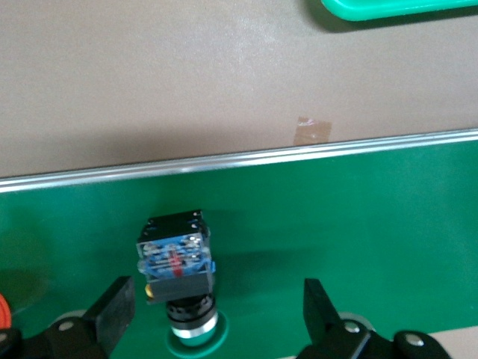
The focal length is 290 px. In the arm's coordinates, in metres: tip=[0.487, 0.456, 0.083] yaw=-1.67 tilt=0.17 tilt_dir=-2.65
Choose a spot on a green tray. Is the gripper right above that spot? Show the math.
Green tray: pixel (362, 13)
Spot straight below the gripper: (220, 266)
Error right in the image ≈ 0.102 m
Error up in the image ≈ 0.158 m
Image right, in the arm's axes = (cos(yaw), sin(yaw)) = (cos(-1.67), sin(-1.67)) = (-0.099, -0.995)
Image up, in the arm's axes = (-sin(yaw), cos(yaw)) = (0.995, -0.099)
Move = error right * image right + error up * image up = 0.102 * (-0.099, -0.995) + 0.158 * (0.995, -0.099) = (0.147, -0.117) m
Goal = tip + move = (0.487, 0.456) + (0.147, -0.117) = (0.634, 0.339) m
Length of the move = sqrt(0.147^2 + (-0.117)^2) = 0.188 m
Lined up (within 0.02 m)? 0.188 >= 0.02, so no
